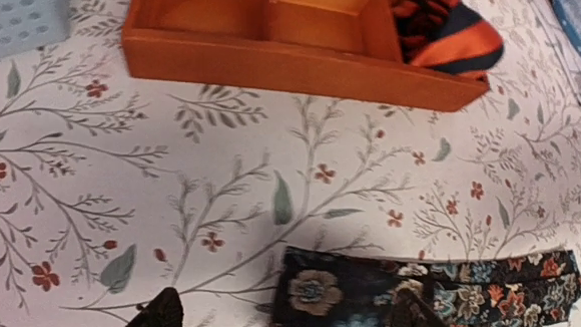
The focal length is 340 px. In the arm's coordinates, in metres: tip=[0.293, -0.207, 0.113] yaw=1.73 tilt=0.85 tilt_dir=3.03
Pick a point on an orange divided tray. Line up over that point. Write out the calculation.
Orange divided tray: pixel (320, 28)
Where the gripper would land: (235, 282)
Offset right in the picture ≈ 0.059 m
Offset up in the picture ≈ 0.191 m
Picture right, in the arm's axes = (cos(yaw), sin(yaw)) = (cos(1.73), sin(1.73)) = (-0.159, 0.987)
Picture up, in the arm's axes = (-sin(yaw), cos(yaw)) = (-0.987, -0.159)
Move = offset right × picture right + offset up × picture up = 0.059 × (-0.159, 0.987) + 0.191 × (-0.987, -0.159) = (-0.198, 0.028) m
Target = tip + move = (0.293, -0.207) + (-0.198, 0.028) = (0.095, -0.179) m
Length of the move = √((-0.198)² + 0.028²) = 0.200 m
Already lined up (within 0.02 m)? 0.200 ≥ 0.02, so no
